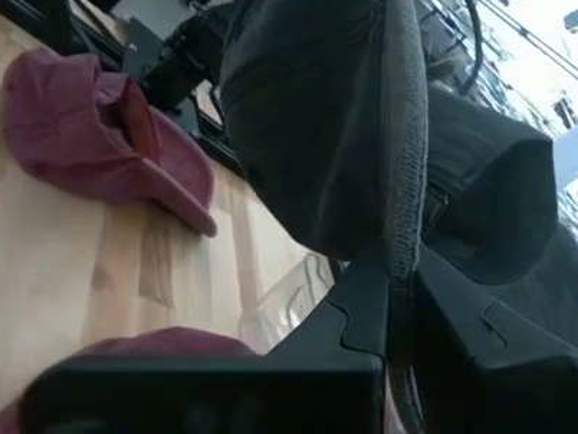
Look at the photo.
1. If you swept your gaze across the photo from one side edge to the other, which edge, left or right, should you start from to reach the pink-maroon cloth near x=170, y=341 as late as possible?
Right.
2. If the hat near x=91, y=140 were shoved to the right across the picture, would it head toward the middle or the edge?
The middle.
